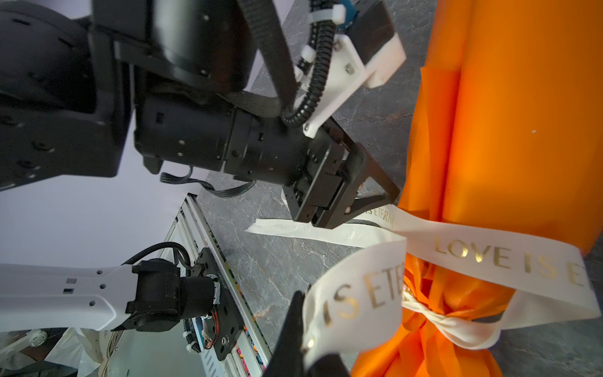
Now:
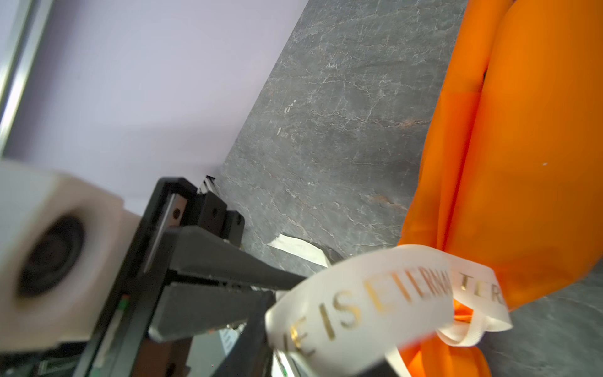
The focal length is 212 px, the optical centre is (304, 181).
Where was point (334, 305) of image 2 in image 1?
moved
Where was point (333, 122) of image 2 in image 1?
hidden
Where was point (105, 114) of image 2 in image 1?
hidden
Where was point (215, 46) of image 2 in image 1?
hidden
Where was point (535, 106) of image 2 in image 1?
[534, 61]
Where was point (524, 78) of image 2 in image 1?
[518, 34]
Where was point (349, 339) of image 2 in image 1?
moved
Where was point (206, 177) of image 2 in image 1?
[188, 195]
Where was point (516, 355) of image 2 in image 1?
[540, 350]
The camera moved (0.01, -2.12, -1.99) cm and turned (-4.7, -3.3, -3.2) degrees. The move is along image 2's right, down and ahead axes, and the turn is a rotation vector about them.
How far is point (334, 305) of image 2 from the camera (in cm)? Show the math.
Match in image 1: it moved, so can't triangulate
Estimated depth ≈ 6.3 cm
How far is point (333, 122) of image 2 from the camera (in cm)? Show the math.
Match in image 1: hidden, so can't triangulate
Estimated depth ≈ 36.8 cm
